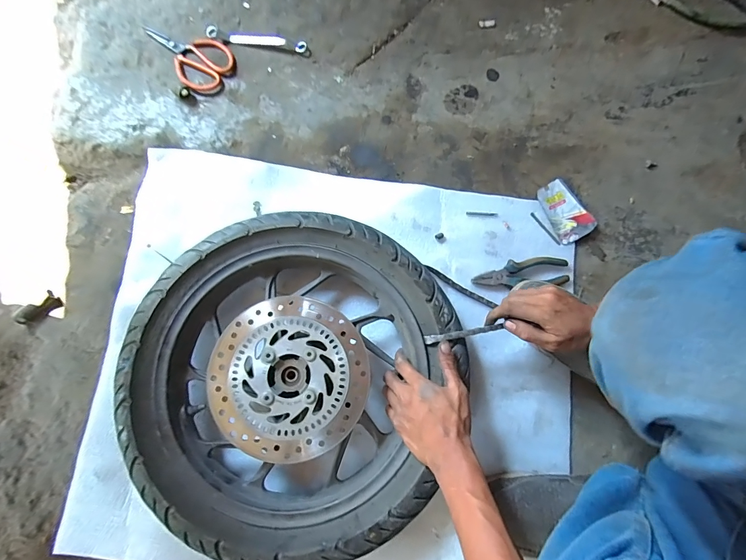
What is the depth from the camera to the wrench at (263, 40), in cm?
70.2
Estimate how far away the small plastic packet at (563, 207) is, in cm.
64.5
